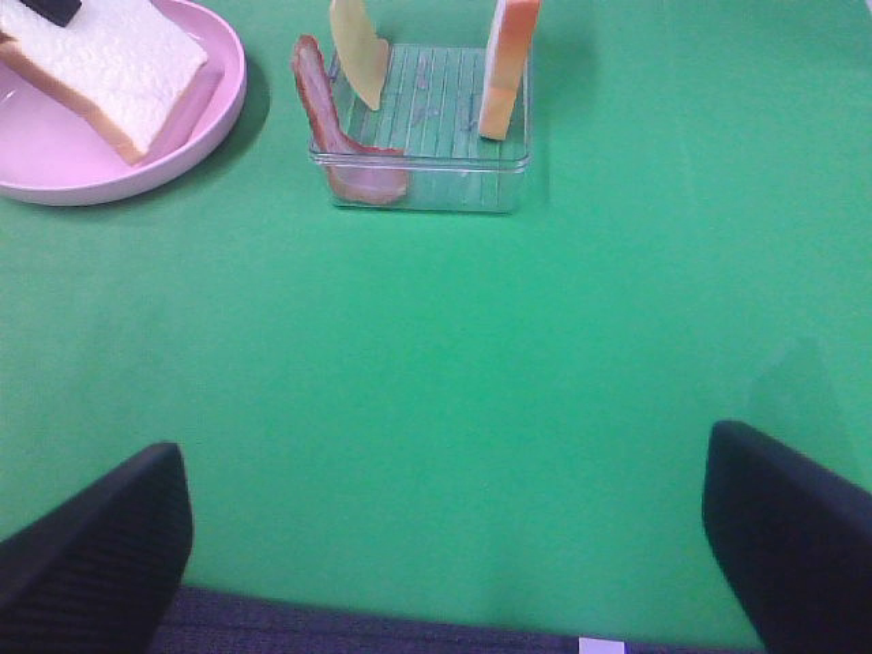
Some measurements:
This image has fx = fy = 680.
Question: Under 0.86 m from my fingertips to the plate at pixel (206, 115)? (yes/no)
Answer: Yes

